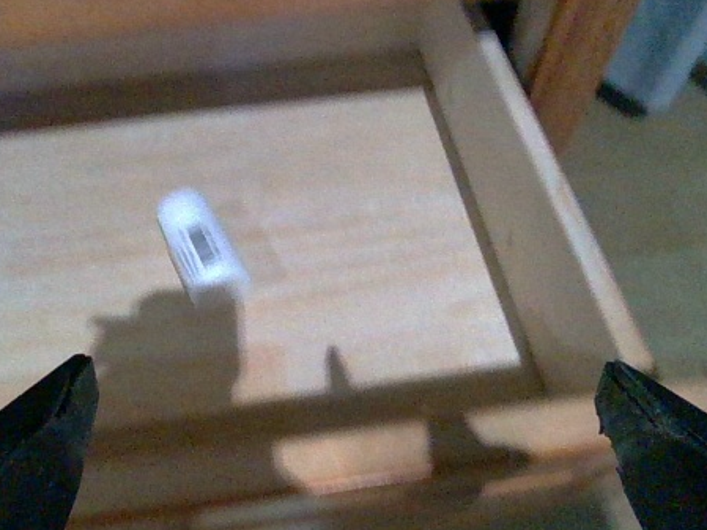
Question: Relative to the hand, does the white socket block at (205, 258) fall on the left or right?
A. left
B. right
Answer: A. left

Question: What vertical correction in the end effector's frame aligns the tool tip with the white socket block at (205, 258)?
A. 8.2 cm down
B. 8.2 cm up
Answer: A. 8.2 cm down

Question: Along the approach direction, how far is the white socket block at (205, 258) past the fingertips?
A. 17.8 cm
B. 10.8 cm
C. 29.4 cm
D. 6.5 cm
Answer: A. 17.8 cm

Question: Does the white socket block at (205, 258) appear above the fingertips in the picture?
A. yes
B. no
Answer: A. yes

